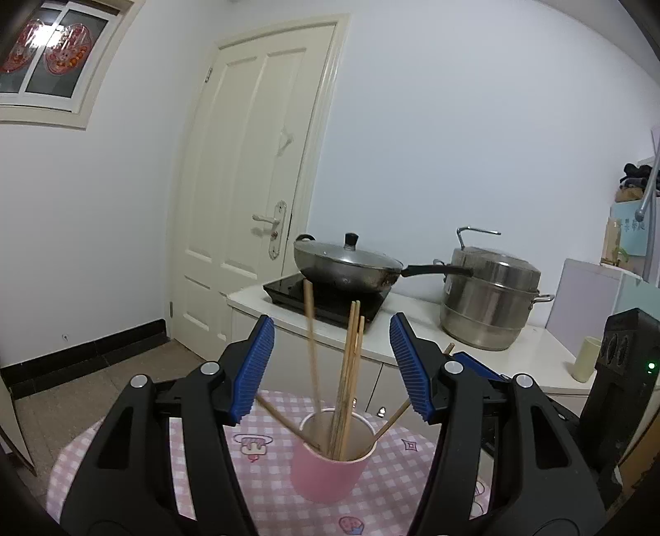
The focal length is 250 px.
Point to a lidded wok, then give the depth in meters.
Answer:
[347,268], 0.595 meters

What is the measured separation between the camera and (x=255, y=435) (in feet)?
0.916

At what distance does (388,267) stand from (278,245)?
0.599 metres

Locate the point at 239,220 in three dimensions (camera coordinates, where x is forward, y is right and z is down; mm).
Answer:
(1146, -437, -162)

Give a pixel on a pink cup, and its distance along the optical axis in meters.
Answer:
(328, 464), 0.169 meters

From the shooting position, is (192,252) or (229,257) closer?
(229,257)

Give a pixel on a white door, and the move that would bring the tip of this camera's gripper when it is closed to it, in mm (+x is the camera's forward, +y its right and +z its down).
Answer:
(248, 186), offset (985, -392, -353)

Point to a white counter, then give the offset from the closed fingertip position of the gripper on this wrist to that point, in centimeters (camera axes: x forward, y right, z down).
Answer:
(427, 328), offset (50.1, 25.5, 16.3)

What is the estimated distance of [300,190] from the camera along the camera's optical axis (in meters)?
1.020

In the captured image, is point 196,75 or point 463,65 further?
point 196,75

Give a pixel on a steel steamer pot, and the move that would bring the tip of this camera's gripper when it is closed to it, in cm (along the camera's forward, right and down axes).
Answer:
(489, 305), offset (38.4, 37.1, 8.6)

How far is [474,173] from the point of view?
80.1 cm

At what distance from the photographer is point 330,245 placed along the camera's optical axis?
2.404ft

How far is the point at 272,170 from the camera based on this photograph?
1.064 metres

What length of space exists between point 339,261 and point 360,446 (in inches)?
16.54

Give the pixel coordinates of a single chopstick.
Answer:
[310,338]

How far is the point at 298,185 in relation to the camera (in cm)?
102.3

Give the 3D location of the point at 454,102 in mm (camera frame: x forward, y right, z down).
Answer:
(790, 476, -595)

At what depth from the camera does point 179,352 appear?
134.3 centimetres

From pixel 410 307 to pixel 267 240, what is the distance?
0.660 metres

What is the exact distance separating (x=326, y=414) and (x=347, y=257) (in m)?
0.422

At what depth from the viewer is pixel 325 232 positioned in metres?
1.012

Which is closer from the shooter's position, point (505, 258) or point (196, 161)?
point (505, 258)
